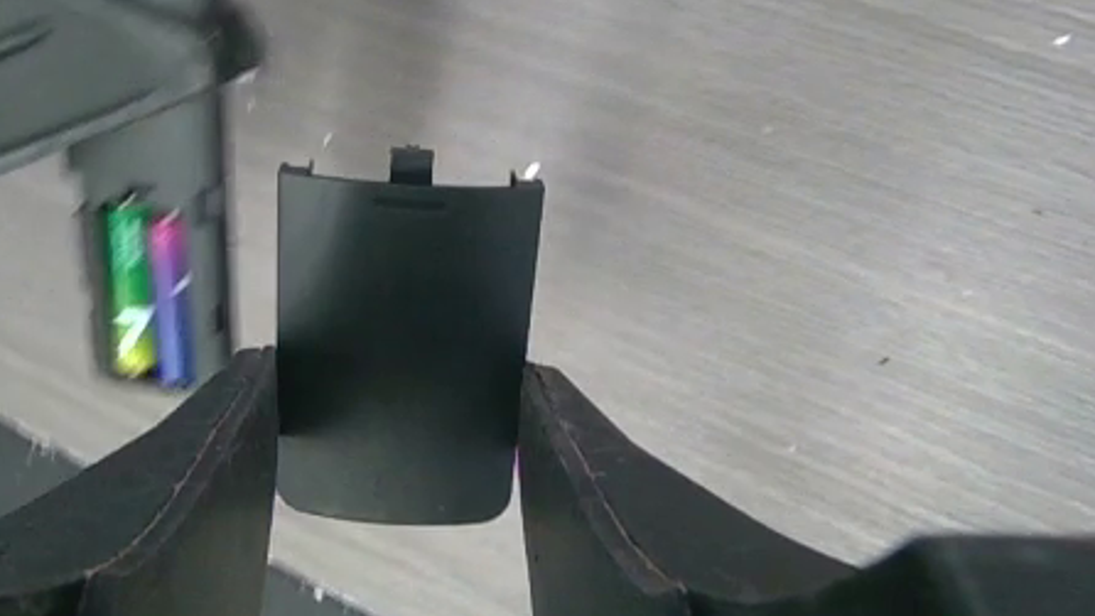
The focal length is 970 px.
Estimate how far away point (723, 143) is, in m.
0.33
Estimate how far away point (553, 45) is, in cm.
34.3
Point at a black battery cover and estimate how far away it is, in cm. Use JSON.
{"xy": [401, 330], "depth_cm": 14.2}
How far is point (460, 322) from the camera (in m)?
0.14
